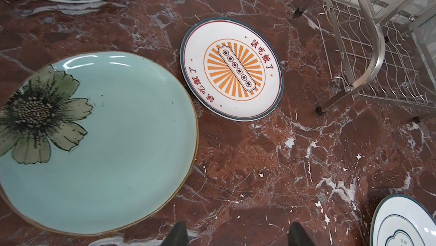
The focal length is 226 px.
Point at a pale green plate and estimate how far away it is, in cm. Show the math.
Location: (94, 144)
Opposite edges: (69, 57), (118, 230)
Span in the image = √((118 - 69)² + (230 - 57)²) = 180 px
Actual span ≈ 19.1 cm
Depth = focal length × actual span / span in the image = 226 × 19.1 / 180 = 24.0 cm
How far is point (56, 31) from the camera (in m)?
0.293
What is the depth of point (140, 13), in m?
0.354
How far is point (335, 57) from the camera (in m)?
0.524
